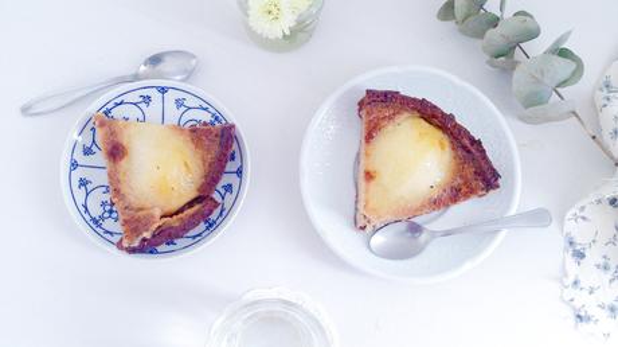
### Estimate depth: the blue and white patterned plate seen at (x=147, y=110). Reply in plain English.
34 inches, roughly.

### check: width of the white ceramic plate seen at (x=340, y=171) < 3.5 inches?
no

### What length does the spoon handle seen at (x=69, y=96) have? Reply in plain English.
4 inches or so.

